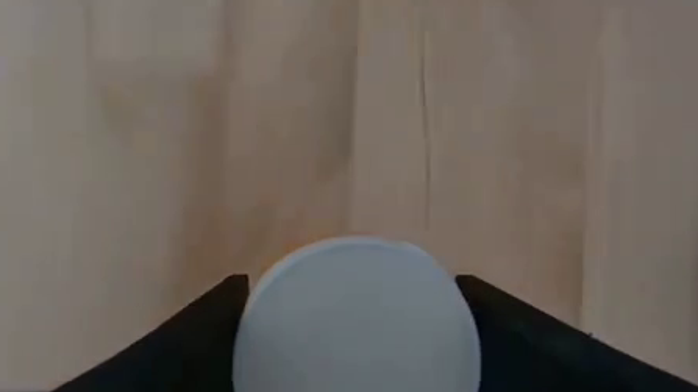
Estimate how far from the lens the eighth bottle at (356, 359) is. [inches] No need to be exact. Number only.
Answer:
4
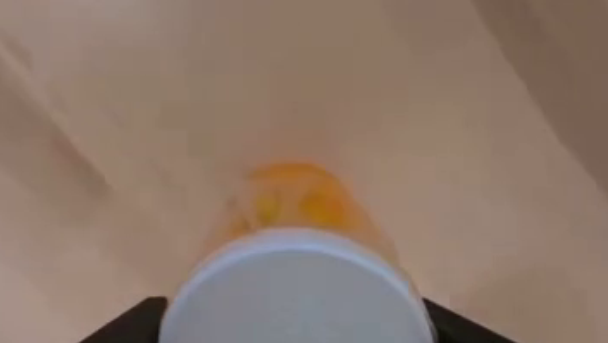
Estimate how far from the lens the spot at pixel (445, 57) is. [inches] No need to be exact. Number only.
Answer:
6
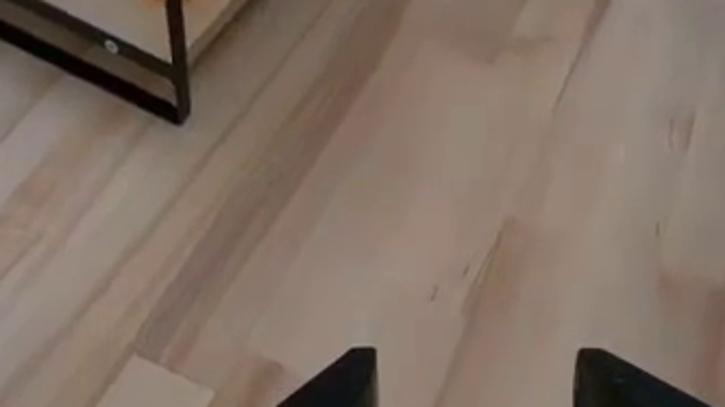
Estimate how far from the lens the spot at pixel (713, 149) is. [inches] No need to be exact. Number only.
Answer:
18
